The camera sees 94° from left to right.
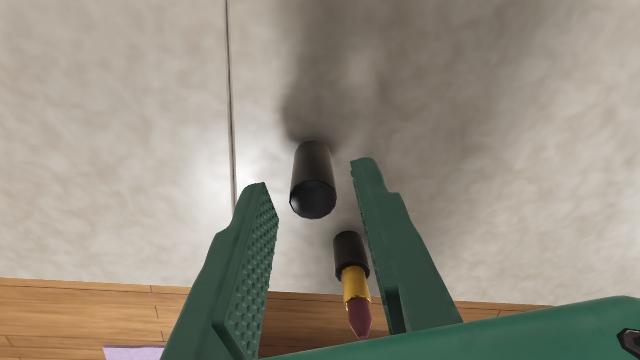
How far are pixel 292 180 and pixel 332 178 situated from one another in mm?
18

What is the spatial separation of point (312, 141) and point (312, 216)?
0.154 ft

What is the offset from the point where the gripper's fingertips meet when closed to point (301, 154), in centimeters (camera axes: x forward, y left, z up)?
(0.5, 0.6, 1.2)

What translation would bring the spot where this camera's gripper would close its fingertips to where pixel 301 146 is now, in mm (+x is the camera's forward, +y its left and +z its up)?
(15, 6, 18)

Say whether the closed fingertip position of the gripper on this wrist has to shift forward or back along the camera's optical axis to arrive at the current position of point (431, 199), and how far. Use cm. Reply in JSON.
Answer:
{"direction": "forward", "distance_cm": 3.9}

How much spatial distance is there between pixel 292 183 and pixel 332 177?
19mm

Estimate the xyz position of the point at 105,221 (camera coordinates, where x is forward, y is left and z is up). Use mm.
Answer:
(188, 134, -26)

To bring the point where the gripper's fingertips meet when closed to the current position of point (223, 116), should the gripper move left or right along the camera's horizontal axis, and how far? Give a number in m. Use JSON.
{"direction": "left", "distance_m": 0.047}

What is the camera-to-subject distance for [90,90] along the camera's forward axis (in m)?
0.149

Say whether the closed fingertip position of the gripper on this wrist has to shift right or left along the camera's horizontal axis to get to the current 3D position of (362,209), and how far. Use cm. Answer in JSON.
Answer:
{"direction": "right", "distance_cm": 1.7}

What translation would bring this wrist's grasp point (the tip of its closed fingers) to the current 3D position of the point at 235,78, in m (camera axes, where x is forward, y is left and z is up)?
(0.002, 0.038, 0.050)

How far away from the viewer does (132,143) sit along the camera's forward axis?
0.163 meters

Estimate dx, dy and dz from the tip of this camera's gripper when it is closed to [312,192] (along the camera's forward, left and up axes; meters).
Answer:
(-0.019, 0.000, -0.006)

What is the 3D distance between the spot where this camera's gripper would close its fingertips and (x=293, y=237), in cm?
6.5

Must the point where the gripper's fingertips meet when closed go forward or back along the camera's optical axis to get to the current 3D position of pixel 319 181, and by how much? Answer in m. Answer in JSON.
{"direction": "back", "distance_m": 0.021}

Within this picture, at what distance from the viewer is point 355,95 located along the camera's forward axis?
154 millimetres

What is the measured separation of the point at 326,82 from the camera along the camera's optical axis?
15.0cm

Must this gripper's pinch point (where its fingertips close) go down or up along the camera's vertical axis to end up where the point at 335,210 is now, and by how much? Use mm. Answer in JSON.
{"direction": "down", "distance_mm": 20}

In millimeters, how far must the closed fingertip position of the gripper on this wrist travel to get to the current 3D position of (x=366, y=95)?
52

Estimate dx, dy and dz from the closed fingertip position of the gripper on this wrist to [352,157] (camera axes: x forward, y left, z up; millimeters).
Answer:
(24, -22, 12)
